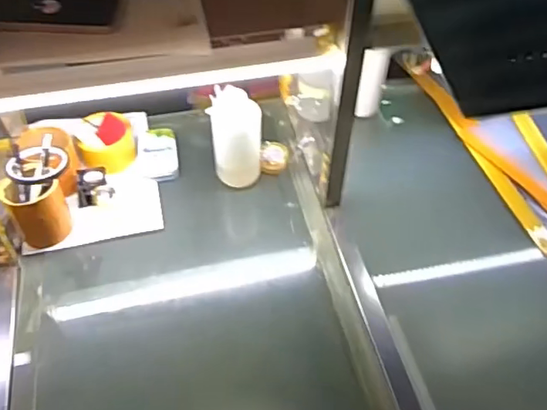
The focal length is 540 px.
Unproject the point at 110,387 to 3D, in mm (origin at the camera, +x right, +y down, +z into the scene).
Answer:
(-217, 243, 710)

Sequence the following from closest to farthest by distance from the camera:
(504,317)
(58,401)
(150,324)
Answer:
(58,401) < (150,324) < (504,317)

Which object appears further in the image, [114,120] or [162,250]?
[114,120]

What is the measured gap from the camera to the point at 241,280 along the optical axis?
820 mm

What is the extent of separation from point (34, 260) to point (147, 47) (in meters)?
0.384

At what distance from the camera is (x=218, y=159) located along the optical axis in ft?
2.884

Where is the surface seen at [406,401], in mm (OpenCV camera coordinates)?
(169, 249, 684)

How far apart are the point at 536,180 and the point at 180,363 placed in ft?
2.258

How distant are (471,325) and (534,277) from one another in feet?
0.402

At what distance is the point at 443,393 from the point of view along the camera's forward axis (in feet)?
2.565

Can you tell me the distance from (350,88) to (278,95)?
1.354 feet

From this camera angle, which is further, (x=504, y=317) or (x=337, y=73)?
(x=504, y=317)

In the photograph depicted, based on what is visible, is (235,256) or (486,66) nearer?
(486,66)

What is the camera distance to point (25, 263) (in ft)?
2.708

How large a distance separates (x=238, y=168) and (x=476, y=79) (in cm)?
47.2

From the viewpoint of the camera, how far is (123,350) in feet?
2.428

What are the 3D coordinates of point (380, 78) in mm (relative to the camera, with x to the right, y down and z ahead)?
(195, -232, 998)

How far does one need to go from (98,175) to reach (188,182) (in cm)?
15.2

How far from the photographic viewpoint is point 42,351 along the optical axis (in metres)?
0.730

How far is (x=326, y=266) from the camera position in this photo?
0.831 meters

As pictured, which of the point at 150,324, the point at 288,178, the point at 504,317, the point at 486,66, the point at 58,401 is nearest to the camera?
the point at 486,66

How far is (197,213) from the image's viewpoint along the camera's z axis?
35.69 inches

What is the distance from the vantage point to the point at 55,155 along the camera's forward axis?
2.690 feet
